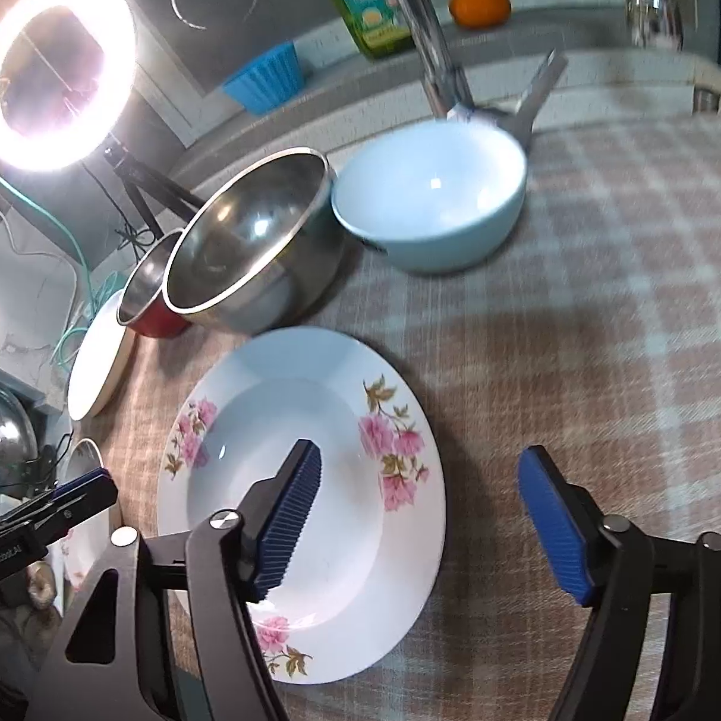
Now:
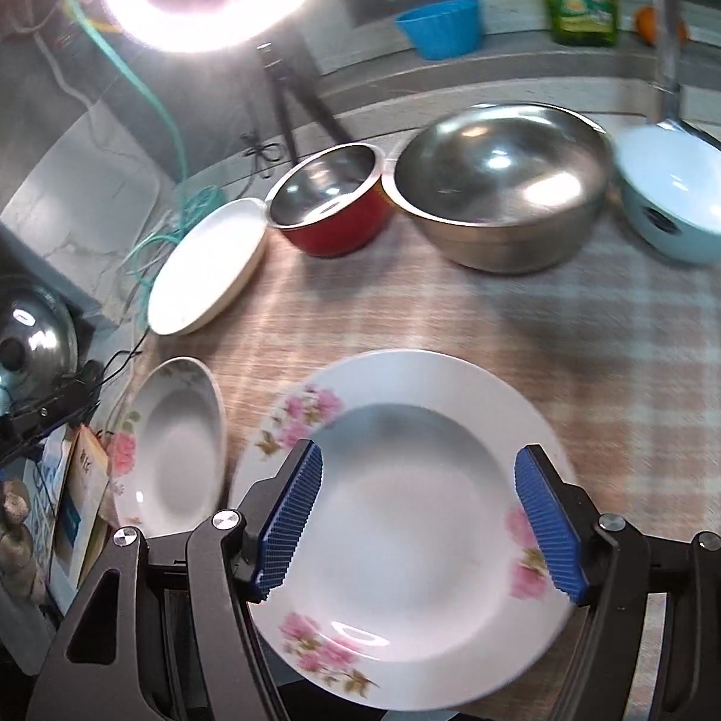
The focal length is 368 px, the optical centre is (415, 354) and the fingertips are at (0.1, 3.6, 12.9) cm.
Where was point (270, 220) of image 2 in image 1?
[119, 318]
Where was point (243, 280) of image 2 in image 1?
[120, 367]
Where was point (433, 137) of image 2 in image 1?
[198, 226]
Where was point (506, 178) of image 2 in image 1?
[270, 237]
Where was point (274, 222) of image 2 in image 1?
[120, 319]
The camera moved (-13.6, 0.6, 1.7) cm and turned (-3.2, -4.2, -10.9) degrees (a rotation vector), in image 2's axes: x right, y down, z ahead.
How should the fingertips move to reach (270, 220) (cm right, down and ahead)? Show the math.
Same point in image 1: (119, 318)
Lens distortion: too large to triangulate
Depth by eye ≈ 26.7 cm
Right of the camera ≈ -11.7 cm
Down from the camera ≈ -10.8 cm
From the fingertips = (right, down, depth) - fingertips = (-11.7, -10.8, 26.7) - (0.1, 3.6, 12.9) = (-11.8, -14.4, 13.8) cm
Between the fingers? no
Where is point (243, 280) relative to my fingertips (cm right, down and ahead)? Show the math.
Same point in image 1: (120, 367)
Lens distortion: too large to triangulate
Depth by eye ≈ 30.8 cm
Right of the camera ≈ -15.8 cm
Down from the camera ≈ -6.8 cm
From the fingertips = (right, down, depth) - fingertips = (-15.8, -6.8, 30.8) - (0.1, 3.6, 12.9) = (-15.9, -10.4, 17.9) cm
Between the fingers? no
